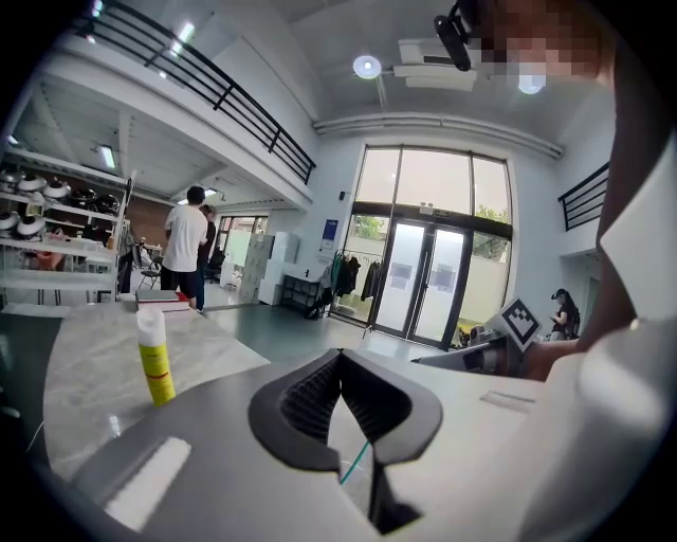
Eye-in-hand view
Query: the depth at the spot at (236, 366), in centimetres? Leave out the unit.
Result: 43.2
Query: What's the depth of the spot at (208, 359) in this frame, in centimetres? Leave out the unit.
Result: 41.0
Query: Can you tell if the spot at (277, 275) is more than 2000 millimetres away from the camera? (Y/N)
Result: Y
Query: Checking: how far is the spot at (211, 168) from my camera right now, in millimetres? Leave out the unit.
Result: 2423
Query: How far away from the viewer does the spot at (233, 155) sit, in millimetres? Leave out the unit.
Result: 1796
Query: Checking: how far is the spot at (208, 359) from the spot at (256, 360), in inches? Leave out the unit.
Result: 6.6
